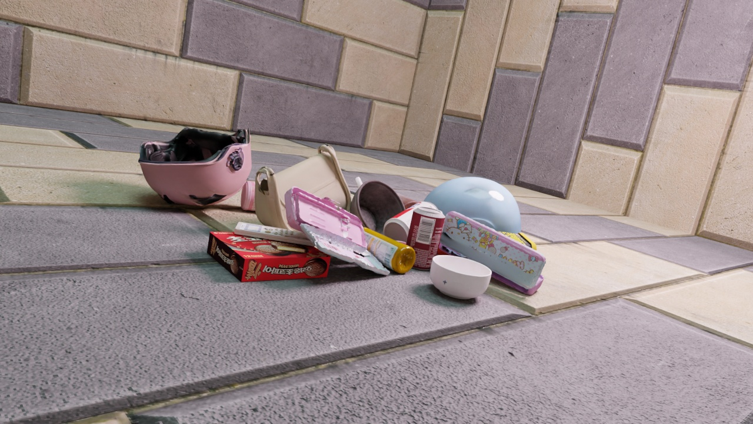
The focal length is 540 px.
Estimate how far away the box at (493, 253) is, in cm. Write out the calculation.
Opposite edges: (444, 228), (542, 277)
Actual span ≈ 21.6 cm
Apparent span = sqrt((542 - 444)^2 + (277 - 228)^2) = 110 px
Depth = focal length * actual span / apparent span = 540 * 21.6 / 110 = 106.0 cm
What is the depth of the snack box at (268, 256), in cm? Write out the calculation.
Opposite edges: (207, 251), (328, 272)
Actual span ≈ 20.1 cm
Apparent span = sqrt((328 - 207)^2 + (272 - 251)^2) = 123 px
Depth = focal length * actual span / apparent span = 540 * 20.1 / 123 = 88.2 cm
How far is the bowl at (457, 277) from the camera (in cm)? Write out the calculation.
Opposite edges: (429, 277), (491, 277)
Actual span ≈ 10.6 cm
Apparent span = 491 - 429 = 62 px
Depth = focal length * actual span / apparent span = 540 * 10.6 / 62 = 92.3 cm
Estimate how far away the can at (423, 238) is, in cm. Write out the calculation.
Opposite edges: (431, 207), (417, 269)
Actual span ≈ 12.2 cm
Apparent span = sqrt((431 - 417)^2 + (269 - 207)^2) = 64 px
Depth = focal length * actual span / apparent span = 540 * 12.2 / 64 = 102.9 cm
